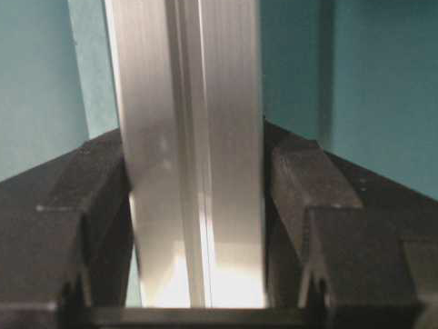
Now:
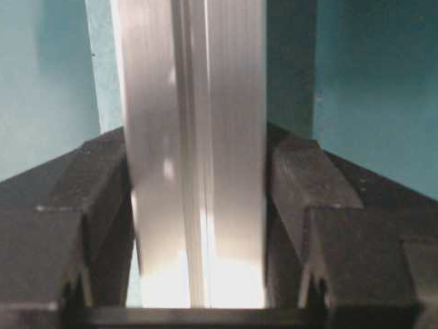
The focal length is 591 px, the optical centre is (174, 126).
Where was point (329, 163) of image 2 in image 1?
on the gripper
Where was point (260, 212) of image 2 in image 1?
moved
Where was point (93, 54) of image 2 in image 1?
[75, 43]
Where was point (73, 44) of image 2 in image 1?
[58, 34]
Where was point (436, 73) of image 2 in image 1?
[357, 51]
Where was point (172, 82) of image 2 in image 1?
moved
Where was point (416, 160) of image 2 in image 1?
[347, 125]
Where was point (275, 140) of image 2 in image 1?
on the gripper
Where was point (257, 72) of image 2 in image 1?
moved
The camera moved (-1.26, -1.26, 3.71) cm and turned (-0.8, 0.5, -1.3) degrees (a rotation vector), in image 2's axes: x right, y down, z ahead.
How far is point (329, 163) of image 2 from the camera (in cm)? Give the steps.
Match in image 1: it moves with the camera, so can't triangulate
Depth by eye: about 11.0 cm
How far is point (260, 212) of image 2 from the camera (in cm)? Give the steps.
Match in image 1: it moved, so can't triangulate
Depth by eye: about 12.1 cm
